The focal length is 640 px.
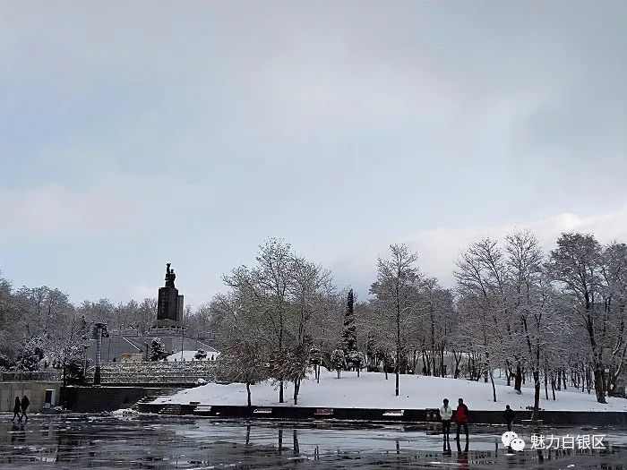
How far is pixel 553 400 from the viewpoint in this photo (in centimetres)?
4994

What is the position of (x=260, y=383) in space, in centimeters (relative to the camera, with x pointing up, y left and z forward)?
(-1353, 485, 5784)

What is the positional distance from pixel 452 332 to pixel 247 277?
31724mm

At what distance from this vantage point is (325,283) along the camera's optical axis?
69250 mm

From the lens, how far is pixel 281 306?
53.8 m

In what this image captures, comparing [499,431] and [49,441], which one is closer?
[49,441]

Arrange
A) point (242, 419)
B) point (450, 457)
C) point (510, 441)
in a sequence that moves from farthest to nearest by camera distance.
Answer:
1. point (242, 419)
2. point (510, 441)
3. point (450, 457)

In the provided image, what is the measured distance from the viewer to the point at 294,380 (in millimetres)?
47750

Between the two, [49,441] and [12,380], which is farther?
[12,380]

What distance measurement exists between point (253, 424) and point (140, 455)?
17740 millimetres

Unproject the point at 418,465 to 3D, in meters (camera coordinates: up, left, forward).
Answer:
(-6.10, -2.78, 16.77)

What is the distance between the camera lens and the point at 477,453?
2052 cm

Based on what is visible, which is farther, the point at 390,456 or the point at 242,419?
the point at 242,419

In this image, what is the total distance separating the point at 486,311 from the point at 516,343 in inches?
405

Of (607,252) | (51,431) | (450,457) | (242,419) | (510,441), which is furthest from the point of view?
(607,252)

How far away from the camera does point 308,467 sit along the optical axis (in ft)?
53.1

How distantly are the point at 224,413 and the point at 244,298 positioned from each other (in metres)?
13.3

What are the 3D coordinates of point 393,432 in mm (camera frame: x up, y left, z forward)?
(-9476, -3838, 30422)

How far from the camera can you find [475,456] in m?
19.6

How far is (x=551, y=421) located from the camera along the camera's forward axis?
4106 centimetres

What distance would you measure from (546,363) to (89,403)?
39.3 meters

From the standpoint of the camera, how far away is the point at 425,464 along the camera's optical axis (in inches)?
679

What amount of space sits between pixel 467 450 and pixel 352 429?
42.2 feet
